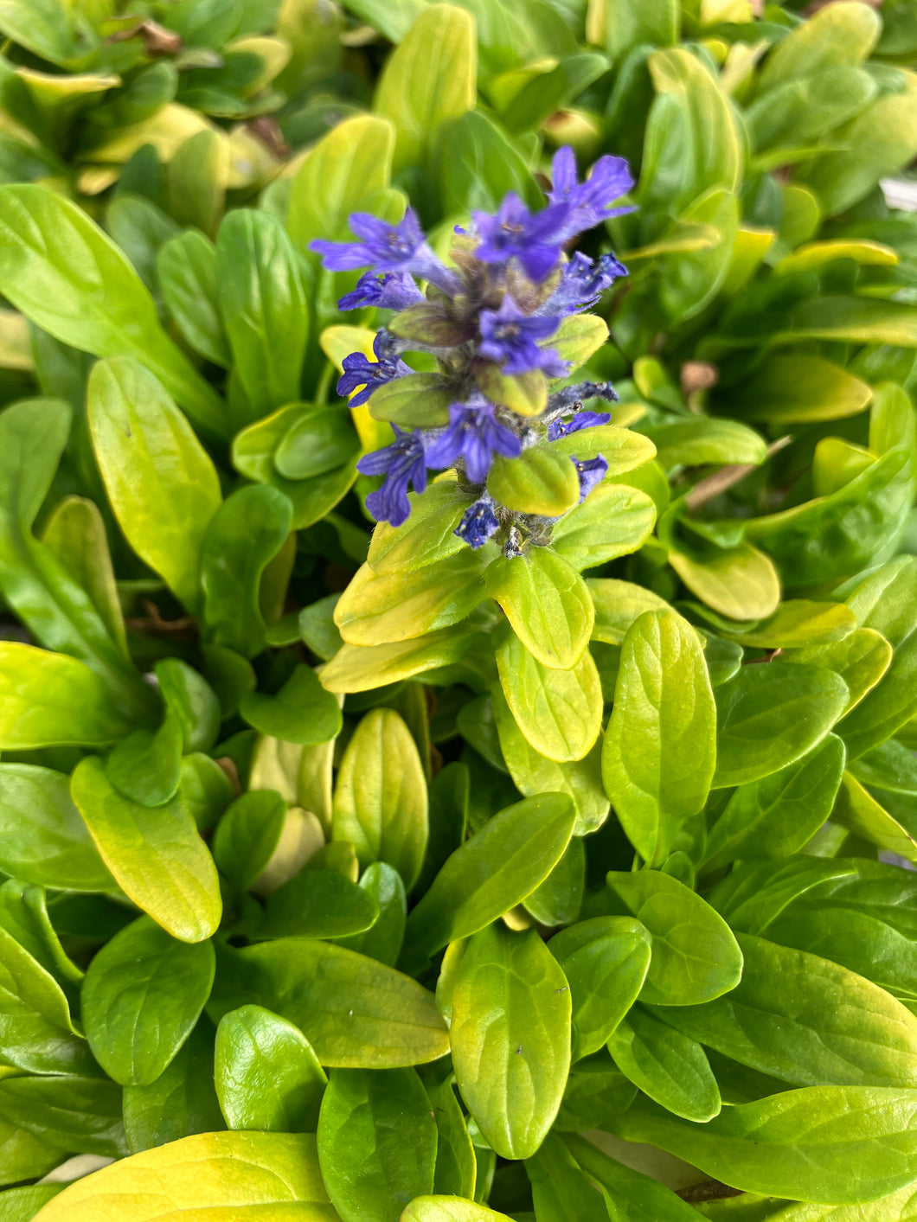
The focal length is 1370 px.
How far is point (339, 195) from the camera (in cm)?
25.3
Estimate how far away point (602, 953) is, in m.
0.194
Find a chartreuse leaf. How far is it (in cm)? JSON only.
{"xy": [660, 732], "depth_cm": 20.4}
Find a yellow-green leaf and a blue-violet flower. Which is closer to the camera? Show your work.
Yellow-green leaf: at (151, 853), depth ≈ 20.2 cm
Blue-violet flower: at (396, 476), depth ≈ 17.1 cm
Depths: 17.1 < 20.2
Closer: blue-violet flower
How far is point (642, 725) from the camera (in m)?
0.202
